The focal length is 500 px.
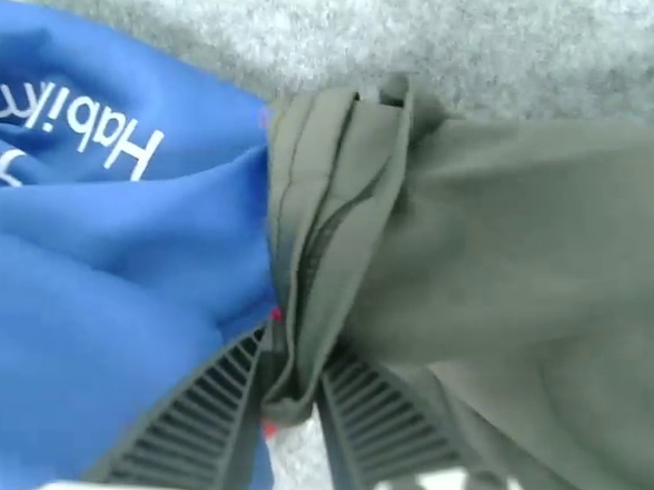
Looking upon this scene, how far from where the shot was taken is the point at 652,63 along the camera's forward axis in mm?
205

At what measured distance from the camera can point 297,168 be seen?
135 millimetres

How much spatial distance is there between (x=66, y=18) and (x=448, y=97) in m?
0.145

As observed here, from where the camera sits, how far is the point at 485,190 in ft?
0.505

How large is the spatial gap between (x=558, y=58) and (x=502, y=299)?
0.368 feet

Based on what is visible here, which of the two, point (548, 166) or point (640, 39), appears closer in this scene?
point (548, 166)

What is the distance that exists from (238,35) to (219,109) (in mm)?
54

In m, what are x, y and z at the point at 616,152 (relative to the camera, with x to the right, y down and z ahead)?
(0.086, -0.028, 0.152)

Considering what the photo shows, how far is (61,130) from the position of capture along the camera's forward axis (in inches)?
7.26

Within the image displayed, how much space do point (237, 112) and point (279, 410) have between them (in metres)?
0.102

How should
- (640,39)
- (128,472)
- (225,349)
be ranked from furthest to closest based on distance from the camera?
(640,39) → (225,349) → (128,472)

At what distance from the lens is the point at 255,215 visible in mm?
154

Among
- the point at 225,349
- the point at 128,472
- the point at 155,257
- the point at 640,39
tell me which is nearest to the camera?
the point at 128,472

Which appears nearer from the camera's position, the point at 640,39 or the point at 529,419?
the point at 529,419

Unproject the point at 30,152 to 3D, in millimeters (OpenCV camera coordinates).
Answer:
(-108, -34, 184)

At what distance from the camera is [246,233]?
0.151 meters

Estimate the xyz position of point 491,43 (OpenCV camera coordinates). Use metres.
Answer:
(0.066, -0.081, 0.205)

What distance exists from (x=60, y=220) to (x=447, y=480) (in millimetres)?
107

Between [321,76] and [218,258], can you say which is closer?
[218,258]

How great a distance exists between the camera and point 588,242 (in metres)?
0.154

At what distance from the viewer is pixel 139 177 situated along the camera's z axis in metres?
0.166

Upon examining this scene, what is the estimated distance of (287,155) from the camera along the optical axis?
0.139 meters

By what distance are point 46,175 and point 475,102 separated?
0.529ft
